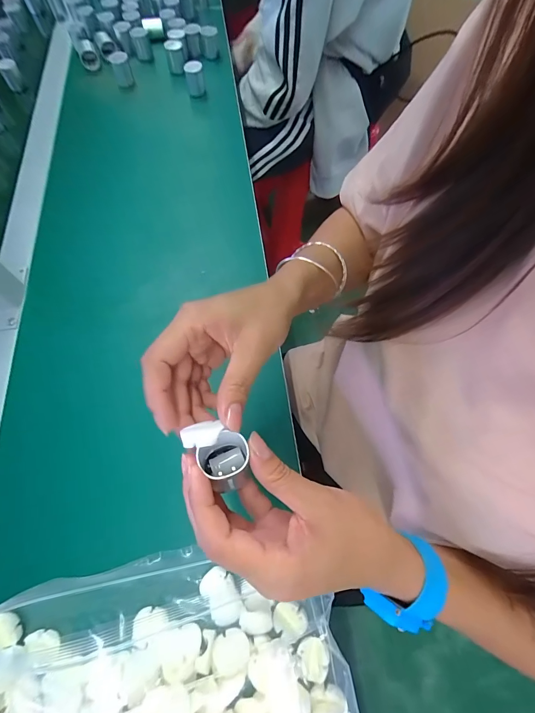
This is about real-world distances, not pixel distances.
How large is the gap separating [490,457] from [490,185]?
14.7 centimetres

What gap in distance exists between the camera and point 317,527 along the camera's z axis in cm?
18.0

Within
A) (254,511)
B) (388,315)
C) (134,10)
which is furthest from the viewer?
(134,10)

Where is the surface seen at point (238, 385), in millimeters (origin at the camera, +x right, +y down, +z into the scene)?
(-18, 18, 204)

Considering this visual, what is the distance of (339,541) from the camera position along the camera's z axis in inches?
6.90

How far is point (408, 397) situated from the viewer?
0.24m

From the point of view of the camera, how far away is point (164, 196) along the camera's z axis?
1.872ft

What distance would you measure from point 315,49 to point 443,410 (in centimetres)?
74.5

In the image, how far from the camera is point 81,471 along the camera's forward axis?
412 mm

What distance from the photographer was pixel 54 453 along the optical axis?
401mm

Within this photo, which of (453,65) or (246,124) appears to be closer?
(453,65)

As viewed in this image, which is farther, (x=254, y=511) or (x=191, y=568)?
(x=191, y=568)

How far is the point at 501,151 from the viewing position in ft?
0.53

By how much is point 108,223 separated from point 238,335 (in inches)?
18.43

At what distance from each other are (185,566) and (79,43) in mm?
873

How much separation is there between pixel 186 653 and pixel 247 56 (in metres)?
1.27

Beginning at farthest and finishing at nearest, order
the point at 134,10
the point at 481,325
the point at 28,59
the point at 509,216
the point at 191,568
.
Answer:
the point at 28,59 → the point at 134,10 → the point at 191,568 → the point at 481,325 → the point at 509,216

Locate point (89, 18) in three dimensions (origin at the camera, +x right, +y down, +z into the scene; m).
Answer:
(-0.343, -0.652, 0.640)

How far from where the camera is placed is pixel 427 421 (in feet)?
0.74

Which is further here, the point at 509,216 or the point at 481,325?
the point at 481,325

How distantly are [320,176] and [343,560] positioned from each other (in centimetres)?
92.3

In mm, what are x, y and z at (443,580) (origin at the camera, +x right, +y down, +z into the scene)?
(105, 134, 199)

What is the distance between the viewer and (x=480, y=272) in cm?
18.5
